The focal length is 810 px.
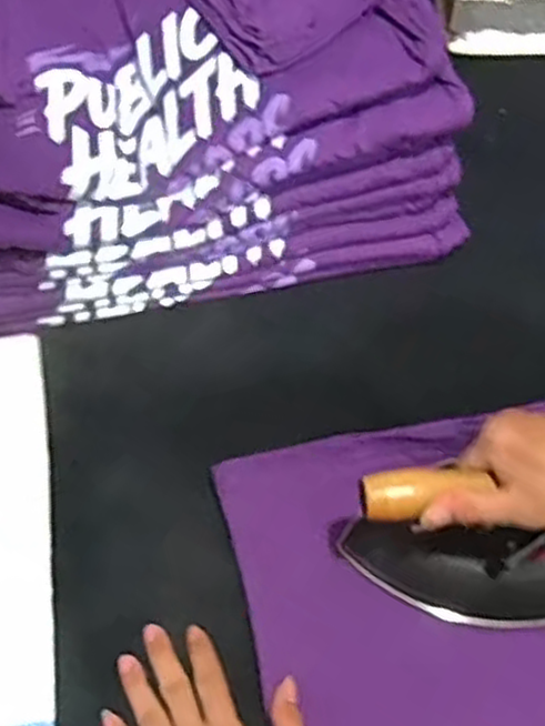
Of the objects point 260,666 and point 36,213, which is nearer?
point 260,666

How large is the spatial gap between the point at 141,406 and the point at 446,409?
0.28 m

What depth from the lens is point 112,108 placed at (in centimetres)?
70.7

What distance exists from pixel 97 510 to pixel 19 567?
0.07 meters

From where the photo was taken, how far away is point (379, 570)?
2.015ft

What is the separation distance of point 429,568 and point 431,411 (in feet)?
0.54

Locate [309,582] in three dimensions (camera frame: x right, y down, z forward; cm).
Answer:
(2.8, 16.9, 61.2)

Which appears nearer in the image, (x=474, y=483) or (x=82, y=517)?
(x=474, y=483)

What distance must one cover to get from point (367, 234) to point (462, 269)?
11.8 centimetres

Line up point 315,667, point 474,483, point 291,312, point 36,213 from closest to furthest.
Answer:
point 474,483
point 315,667
point 36,213
point 291,312

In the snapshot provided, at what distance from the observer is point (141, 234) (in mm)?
694

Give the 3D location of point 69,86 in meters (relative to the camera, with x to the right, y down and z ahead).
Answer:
(-0.174, -0.235, 0.694)

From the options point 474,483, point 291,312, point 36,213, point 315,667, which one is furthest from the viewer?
point 291,312

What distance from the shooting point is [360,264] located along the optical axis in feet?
2.47

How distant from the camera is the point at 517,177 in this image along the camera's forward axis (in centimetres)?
85.9

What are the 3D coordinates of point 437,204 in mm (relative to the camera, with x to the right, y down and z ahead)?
(148, -141, 735)

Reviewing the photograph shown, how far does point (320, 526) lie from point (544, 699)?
0.668 ft

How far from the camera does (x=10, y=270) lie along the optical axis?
679 millimetres

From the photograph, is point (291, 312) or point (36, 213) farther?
point (291, 312)

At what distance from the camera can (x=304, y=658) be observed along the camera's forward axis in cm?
58.8

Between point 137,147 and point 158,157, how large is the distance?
3.1 centimetres

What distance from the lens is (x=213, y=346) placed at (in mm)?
682

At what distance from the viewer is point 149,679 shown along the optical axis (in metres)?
0.57
